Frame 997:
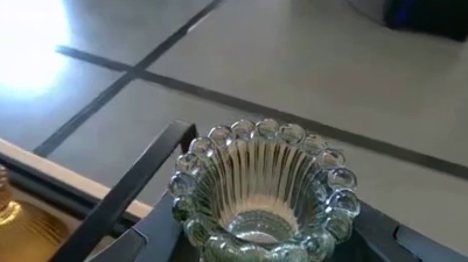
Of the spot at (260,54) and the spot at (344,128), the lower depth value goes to the spot at (344,128).
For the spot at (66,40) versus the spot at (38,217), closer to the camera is the spot at (38,217).
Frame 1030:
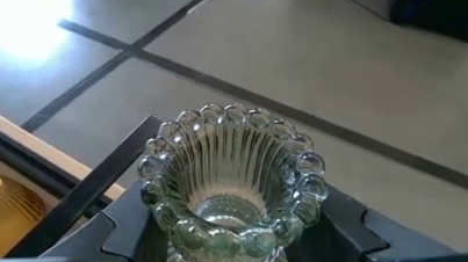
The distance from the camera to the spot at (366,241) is 6.7 centimetres.
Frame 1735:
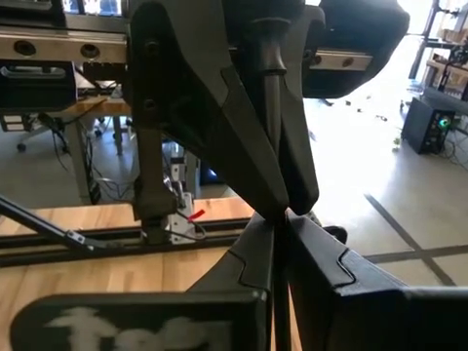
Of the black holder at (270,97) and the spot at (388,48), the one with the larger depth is the spot at (388,48).
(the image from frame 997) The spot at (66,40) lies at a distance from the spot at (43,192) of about 213.9 centimetres.
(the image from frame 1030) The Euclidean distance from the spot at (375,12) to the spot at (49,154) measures 239.9 centimetres.
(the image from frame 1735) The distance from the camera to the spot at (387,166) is 294.5 centimetres.
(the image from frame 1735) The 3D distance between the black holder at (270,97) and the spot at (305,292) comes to 5.8 centimetres.
